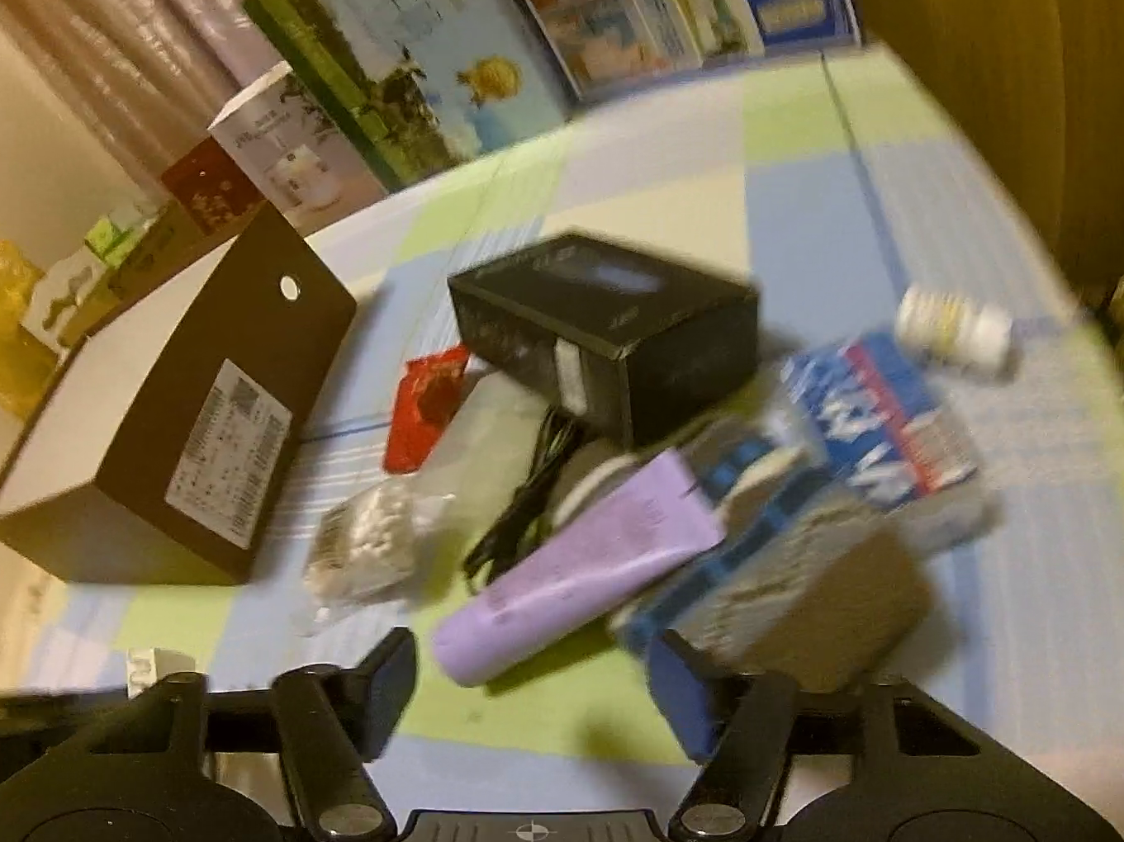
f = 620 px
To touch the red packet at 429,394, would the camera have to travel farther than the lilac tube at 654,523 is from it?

yes

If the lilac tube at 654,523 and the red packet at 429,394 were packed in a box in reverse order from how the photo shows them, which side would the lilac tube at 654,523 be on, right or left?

left

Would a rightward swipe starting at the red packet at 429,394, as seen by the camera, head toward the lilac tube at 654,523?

yes

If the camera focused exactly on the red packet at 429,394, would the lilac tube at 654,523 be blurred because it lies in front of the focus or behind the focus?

in front of the focus

